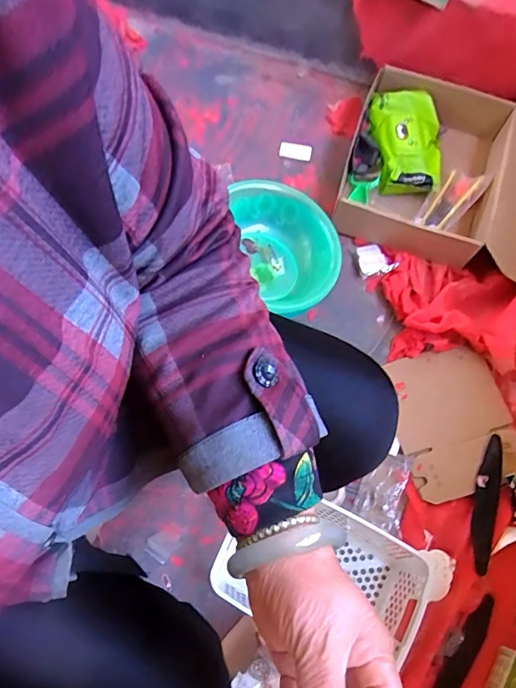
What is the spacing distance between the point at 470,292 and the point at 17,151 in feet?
2.840

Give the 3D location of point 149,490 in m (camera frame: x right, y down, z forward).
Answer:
(-0.185, 0.253, 0.733)

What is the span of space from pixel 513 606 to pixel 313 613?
2.223 ft

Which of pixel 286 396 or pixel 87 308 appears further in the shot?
pixel 286 396

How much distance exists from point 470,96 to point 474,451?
2.267 ft

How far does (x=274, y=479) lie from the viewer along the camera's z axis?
260mm

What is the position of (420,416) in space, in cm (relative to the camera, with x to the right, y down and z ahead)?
(28.3, 13.9, 81.9)

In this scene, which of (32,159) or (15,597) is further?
(15,597)

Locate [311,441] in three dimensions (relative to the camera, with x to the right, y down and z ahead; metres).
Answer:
(0.032, 0.062, 0.275)

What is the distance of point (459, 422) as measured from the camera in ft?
2.679

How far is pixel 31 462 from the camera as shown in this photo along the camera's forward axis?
0.214m

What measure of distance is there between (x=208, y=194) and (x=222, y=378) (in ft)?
0.378

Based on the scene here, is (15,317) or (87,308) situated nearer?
(15,317)

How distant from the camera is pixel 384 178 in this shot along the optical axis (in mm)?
975

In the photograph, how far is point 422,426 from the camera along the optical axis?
0.811m

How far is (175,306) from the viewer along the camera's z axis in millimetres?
296

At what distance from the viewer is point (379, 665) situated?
0.215 m

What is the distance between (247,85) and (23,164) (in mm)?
1066

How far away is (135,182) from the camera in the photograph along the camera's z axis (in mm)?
244

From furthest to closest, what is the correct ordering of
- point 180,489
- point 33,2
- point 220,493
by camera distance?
point 180,489, point 220,493, point 33,2

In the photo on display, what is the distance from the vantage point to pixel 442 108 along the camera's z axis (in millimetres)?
1071

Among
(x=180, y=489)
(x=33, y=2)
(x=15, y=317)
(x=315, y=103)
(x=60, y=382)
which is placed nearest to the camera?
(x=33, y=2)

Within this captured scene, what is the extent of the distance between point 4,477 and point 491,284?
88.7cm
